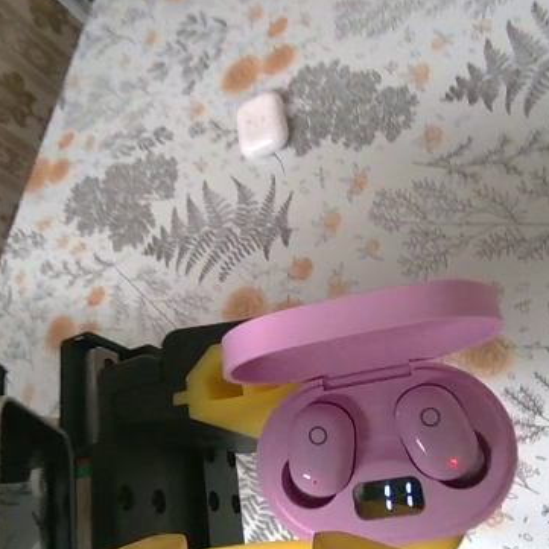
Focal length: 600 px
- To drop the pink earbud @ (440, 440) out of the shot soonest, which way should the camera pan, left or right?
= left
- If this photo were placed immediately to the right of another photo, would the pink charging case @ (358, 447) be closer to the join than to this photo's outer edge?
= no
